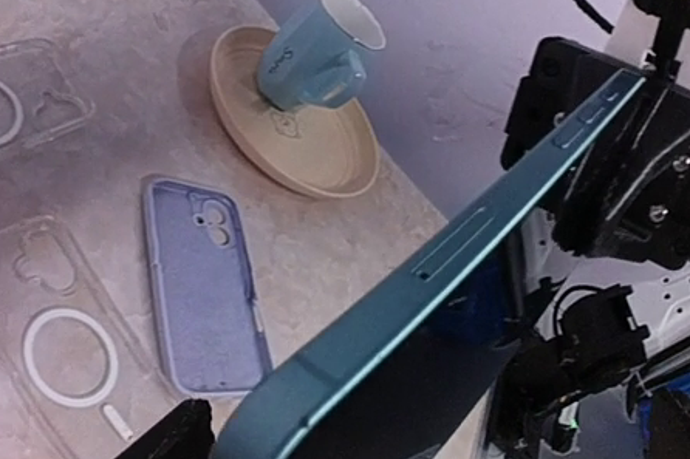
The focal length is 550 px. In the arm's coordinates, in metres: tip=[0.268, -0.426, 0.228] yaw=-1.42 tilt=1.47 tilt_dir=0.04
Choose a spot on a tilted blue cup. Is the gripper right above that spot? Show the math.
Tilted blue cup: at (316, 53)
Where the gripper would land: below the picture
Offset right in the picture ≈ 0.001 m
Offset up in the picture ≈ 0.378 m
Picture right, in the arm's axes = (cos(yaw), sin(yaw)) = (cos(-1.42), sin(-1.42)) = (0.150, -0.989)
Picture up, in the arm's axes = (-sin(yaw), cos(yaw)) = (0.989, 0.150)
Move = offset right × picture right + offset up × picture up = 0.001 × (0.150, -0.989) + 0.378 × (0.989, 0.150) = (0.374, 0.056) m
Target = tip + move = (0.268, -0.426) + (0.374, 0.056) = (0.642, -0.370) m
Distance to move = √(0.374² + 0.056²) = 0.378 m
Lined up (within 0.02 m)? 0.378 ≥ 0.02, so no
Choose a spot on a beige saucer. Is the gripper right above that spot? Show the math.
Beige saucer: at (291, 136)
Where the gripper would land: below the picture
Offset right in the picture ≈ 0.037 m
Offset up in the picture ≈ 0.376 m
Picture right, in the arm's axes = (cos(yaw), sin(yaw)) = (cos(-1.42), sin(-1.42)) = (0.150, -0.989)
Picture up, in the arm's axes = (-sin(yaw), cos(yaw)) = (0.989, 0.150)
Move = offset right × picture right + offset up × picture up = 0.037 × (0.150, -0.989) + 0.376 × (0.989, 0.150) = (0.377, 0.020) m
Target = tip + move = (0.268, -0.426) + (0.377, 0.020) = (0.645, -0.406) m
Distance to move = √(0.377² + 0.020²) = 0.378 m
Lined up (within 0.02 m)? 0.378 ≥ 0.02, so no
